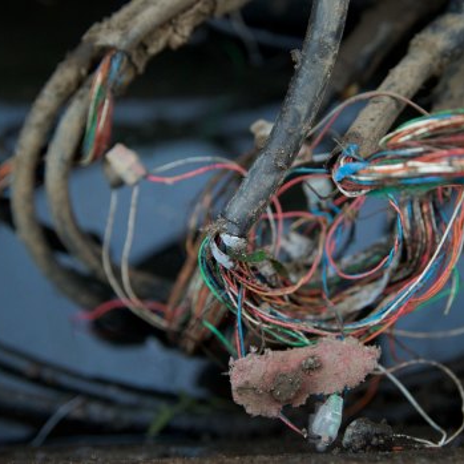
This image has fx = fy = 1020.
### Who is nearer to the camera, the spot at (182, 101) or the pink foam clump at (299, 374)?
Going with the pink foam clump at (299, 374).

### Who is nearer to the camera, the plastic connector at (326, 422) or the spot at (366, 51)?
Going with the plastic connector at (326, 422).

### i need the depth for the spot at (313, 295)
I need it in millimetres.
Its depth is about 434 millimetres.

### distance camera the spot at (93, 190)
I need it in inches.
About 21.7 inches from the camera.

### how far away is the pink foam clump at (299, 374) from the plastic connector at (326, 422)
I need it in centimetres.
I get 2.1 centimetres.

